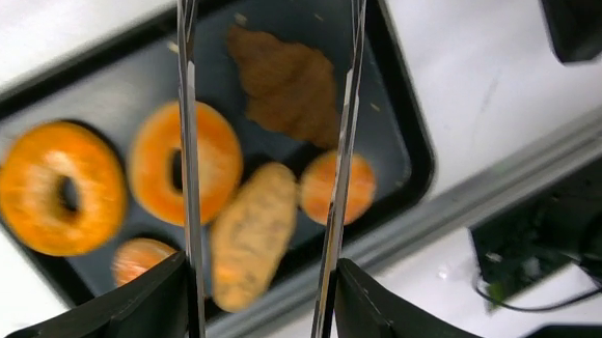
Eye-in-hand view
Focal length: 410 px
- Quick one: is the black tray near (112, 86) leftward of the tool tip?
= Yes.
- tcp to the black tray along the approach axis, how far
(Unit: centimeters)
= 18.8
